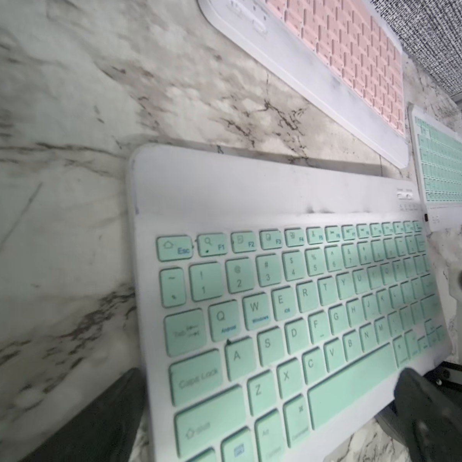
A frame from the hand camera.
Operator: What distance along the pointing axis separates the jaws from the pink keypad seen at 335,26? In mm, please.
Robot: Still 189 mm.
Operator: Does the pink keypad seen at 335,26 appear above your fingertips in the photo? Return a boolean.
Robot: True.
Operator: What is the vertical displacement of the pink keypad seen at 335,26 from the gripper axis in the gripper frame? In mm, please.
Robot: 134 mm up.
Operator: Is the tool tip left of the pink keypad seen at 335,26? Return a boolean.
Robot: True
